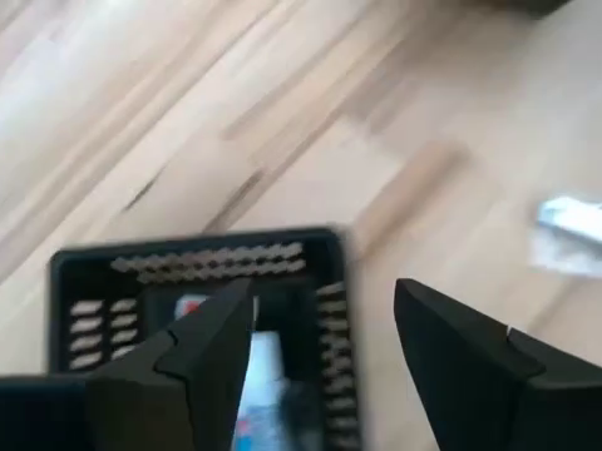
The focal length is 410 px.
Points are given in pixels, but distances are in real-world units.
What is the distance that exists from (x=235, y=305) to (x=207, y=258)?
7.5cm

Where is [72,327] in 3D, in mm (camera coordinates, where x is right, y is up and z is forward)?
(-87, -39, 150)

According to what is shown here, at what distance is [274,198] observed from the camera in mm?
203

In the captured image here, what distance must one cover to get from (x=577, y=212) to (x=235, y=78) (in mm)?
178

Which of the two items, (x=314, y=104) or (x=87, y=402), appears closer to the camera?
(x=87, y=402)

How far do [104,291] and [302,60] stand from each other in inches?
5.87

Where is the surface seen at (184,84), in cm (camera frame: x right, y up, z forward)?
(-6.2, 7.5, 21.6)

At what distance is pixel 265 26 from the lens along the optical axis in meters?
0.219

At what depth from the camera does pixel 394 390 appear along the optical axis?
184 mm

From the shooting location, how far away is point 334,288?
0.495 ft

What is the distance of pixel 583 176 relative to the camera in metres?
0.196

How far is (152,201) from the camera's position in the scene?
20.6 centimetres

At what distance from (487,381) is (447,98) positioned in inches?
6.78

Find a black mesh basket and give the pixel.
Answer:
(321,261)

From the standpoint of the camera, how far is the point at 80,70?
0.724 feet

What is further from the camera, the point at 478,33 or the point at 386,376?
the point at 478,33

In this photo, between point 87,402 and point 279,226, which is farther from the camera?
point 279,226

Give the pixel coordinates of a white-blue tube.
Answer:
[255, 376]

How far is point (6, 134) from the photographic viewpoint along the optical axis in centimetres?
21.7
